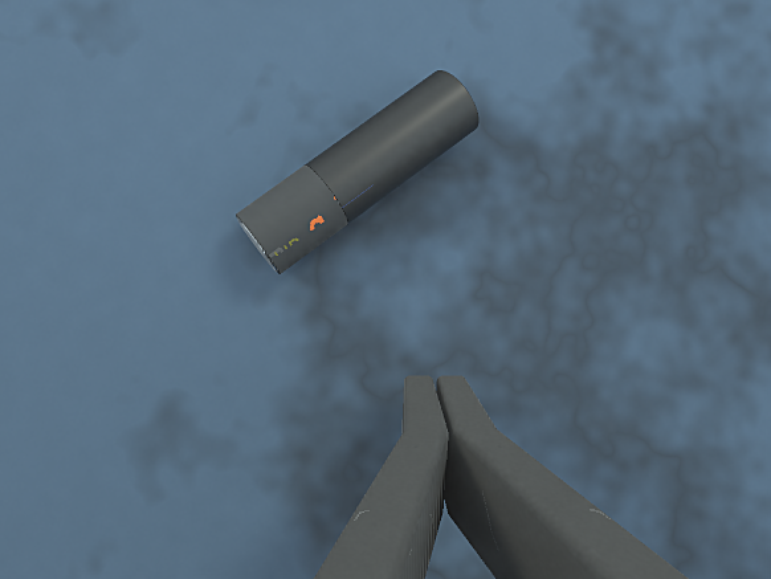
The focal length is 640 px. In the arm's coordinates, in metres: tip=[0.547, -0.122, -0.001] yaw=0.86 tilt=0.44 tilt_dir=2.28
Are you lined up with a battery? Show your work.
Battery: pixel (359, 170)
Going straight down, the gripper lands at: (424, 412)
Error right in the picture ≈ -0.014 m
Error up in the picture ≈ 0.046 m
Picture right, in the arm's axes = (cos(yaw), sin(yaw)) = (cos(0.86), sin(0.86)) = (0.652, 0.758)
Picture up, in the arm's axes = (-sin(yaw), cos(yaw)) = (-0.758, 0.652)
Move = error right · picture right + error up · picture up = -0.014 · (0.652, 0.758) + 0.046 · (-0.758, 0.652) = (-0.044, 0.019) m
Goal = tip + move = (0.547, -0.122) + (-0.044, 0.019) = (0.503, -0.103) m
Length of the move = √((-0.044)² + 0.019²) = 0.048 m
Lined up (within 0.02 m)? 0.048 ≥ 0.02, so no
